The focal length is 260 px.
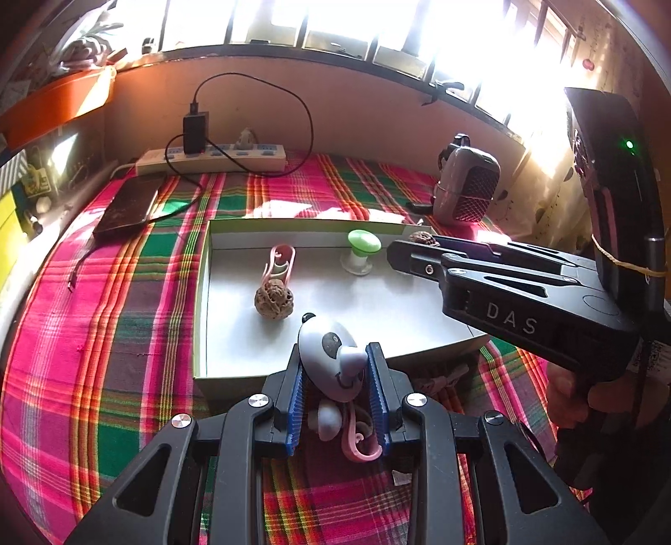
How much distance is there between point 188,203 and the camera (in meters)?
0.279

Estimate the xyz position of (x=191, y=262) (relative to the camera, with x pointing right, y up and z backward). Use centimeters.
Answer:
(-13.4, 2.1, -21.3)

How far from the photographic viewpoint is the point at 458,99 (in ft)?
1.420

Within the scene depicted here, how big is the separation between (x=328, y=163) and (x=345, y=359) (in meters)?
0.439

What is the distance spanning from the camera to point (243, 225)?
0.722ft

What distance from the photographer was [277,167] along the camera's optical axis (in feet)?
1.233

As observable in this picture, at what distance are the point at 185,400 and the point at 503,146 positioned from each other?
83.6 centimetres

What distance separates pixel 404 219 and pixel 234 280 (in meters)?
0.255

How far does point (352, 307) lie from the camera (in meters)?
0.221

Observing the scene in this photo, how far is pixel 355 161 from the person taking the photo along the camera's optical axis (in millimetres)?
502

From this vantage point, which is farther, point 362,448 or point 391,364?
point 391,364

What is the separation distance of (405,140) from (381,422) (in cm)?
58.5

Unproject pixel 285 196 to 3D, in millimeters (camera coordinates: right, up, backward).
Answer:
(-68, 120, -332)

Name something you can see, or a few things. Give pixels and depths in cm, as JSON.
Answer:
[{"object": "panda toy", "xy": [331, 356], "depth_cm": 10.6}]

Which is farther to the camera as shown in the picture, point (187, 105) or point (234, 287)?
point (187, 105)

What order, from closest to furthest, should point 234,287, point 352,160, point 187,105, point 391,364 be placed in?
1. point 391,364
2. point 234,287
3. point 187,105
4. point 352,160

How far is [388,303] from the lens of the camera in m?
0.235

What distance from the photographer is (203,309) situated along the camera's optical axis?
0.175 meters
